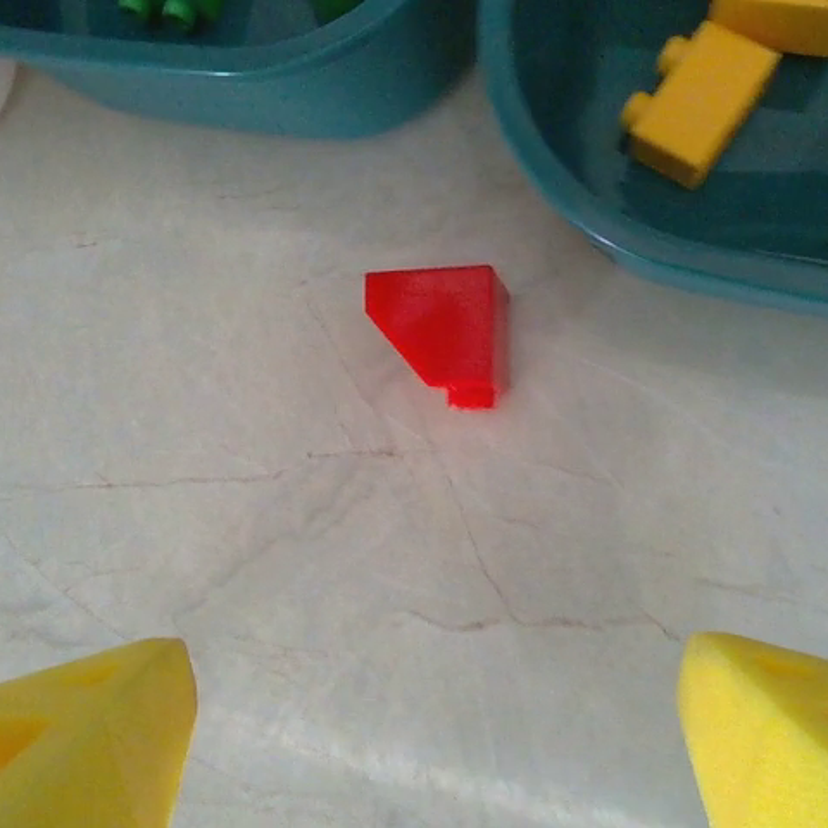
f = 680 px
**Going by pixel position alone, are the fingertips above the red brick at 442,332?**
No.

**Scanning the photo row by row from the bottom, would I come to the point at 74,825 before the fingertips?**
Yes.

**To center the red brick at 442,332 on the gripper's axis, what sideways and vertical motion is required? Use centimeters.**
Right 0.3 centimetres, up 1.9 centimetres.

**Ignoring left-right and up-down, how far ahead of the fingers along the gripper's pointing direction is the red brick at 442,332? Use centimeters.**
8.5 centimetres.

